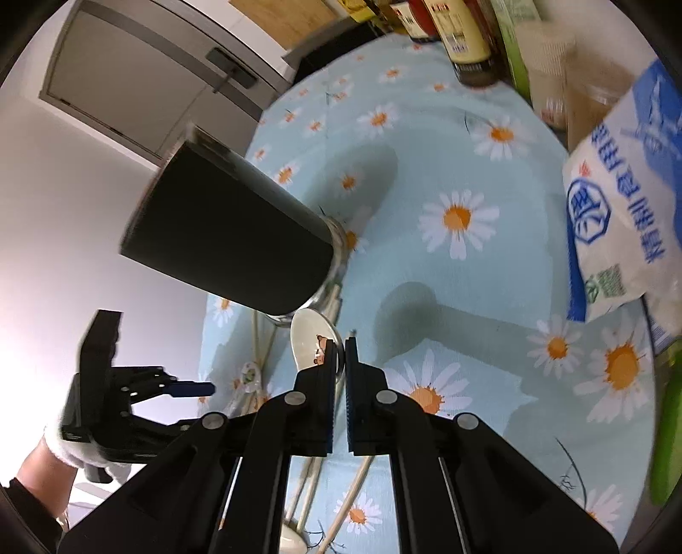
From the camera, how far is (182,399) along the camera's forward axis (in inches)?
44.47

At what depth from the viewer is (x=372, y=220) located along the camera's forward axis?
226mm

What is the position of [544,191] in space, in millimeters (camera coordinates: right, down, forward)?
(151, -67, 137)

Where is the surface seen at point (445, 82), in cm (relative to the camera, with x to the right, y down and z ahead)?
(13.2, -24.7, 23.2)

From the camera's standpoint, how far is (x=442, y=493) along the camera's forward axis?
0.042 m

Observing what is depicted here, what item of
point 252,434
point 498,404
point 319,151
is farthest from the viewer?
point 319,151

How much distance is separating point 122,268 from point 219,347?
1.228 metres

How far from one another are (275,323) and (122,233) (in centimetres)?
140.3

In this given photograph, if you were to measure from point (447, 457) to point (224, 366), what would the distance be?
0.935 feet

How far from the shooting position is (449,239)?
0.579ft

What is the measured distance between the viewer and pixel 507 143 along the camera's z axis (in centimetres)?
16.5

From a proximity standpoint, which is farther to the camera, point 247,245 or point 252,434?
point 247,245

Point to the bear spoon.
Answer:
(313, 343)

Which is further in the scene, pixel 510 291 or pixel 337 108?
pixel 337 108

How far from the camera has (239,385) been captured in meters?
0.257

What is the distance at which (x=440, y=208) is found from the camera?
18.9 cm

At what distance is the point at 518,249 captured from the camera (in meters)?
0.142

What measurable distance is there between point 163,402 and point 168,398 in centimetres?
4.2
